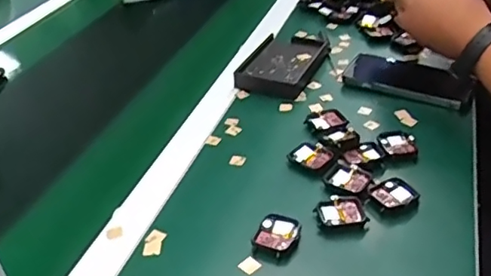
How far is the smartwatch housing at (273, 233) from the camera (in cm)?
50.9
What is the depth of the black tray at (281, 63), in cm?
78.6
